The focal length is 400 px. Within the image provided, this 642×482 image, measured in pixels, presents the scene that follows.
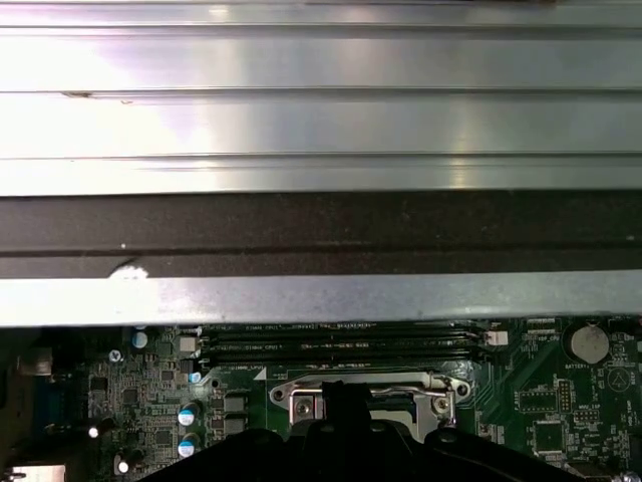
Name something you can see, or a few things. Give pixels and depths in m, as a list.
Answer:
- socket [441, 386]: 0.200 m

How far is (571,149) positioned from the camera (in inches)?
9.57

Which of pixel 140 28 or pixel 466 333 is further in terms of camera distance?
pixel 140 28

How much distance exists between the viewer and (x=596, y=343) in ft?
0.66

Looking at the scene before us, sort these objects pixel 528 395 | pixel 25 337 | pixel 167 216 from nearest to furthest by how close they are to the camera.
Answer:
pixel 167 216
pixel 25 337
pixel 528 395

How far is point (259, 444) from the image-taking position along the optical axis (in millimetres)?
105

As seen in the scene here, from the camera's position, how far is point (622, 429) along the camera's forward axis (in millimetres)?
205

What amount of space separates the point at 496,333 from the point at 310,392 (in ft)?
0.31

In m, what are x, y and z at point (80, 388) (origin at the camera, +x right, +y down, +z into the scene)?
(-0.121, 0.072, 0.198)

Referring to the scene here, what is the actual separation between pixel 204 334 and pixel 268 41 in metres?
0.17

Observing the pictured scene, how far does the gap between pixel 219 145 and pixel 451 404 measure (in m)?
0.19

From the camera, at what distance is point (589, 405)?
0.674 ft

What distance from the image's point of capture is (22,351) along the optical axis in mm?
172

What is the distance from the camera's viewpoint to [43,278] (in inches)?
2.19

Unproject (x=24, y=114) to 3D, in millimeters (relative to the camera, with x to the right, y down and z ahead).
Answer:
(-175, -77, 232)

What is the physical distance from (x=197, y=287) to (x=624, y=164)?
0.28 m

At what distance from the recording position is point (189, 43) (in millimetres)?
234

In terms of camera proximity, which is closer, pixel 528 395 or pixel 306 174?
pixel 528 395
